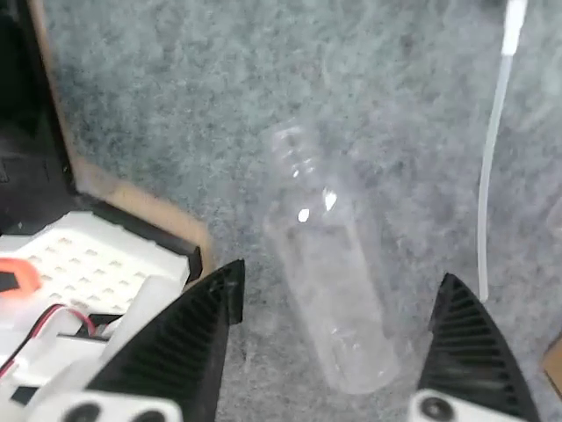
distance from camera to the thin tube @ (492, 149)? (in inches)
Somewhere near 6.2 in.

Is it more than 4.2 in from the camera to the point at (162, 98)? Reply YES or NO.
YES.

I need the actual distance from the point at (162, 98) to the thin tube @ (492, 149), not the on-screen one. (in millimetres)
The distance is about 131 mm.

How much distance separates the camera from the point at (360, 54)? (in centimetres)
14.3 cm or so.

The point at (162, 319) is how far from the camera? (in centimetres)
That's 10.1 cm.

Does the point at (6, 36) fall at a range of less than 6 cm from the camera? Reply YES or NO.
NO.

